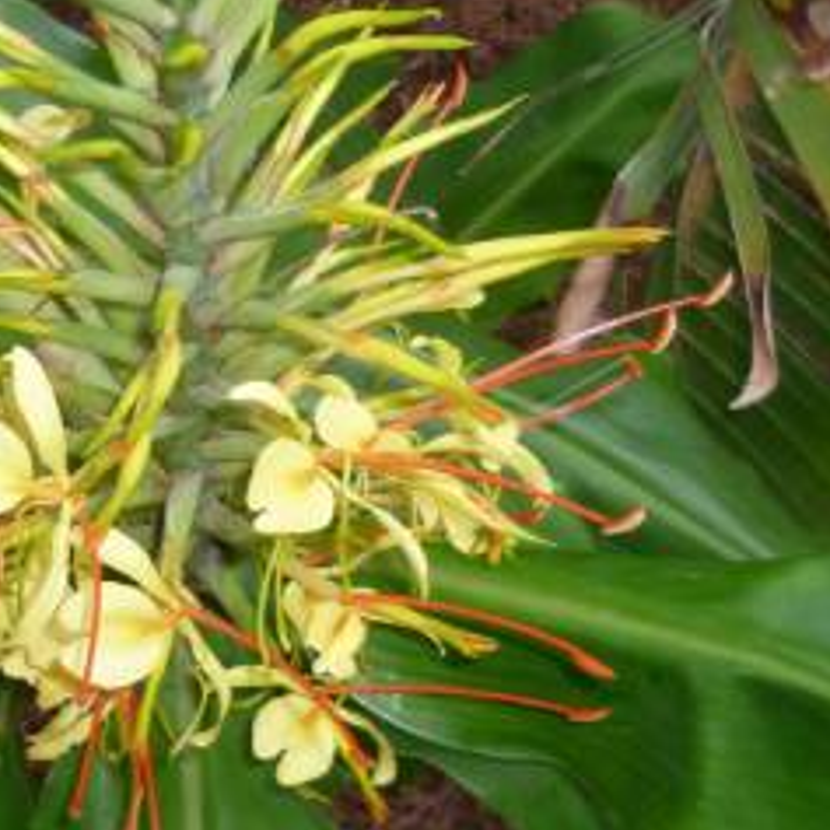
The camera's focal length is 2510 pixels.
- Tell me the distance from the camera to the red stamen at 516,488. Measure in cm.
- approximately 57.0 centimeters
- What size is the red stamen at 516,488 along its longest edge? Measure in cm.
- approximately 6.7 centimeters
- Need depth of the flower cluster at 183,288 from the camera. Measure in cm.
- approximately 57.1 centimeters
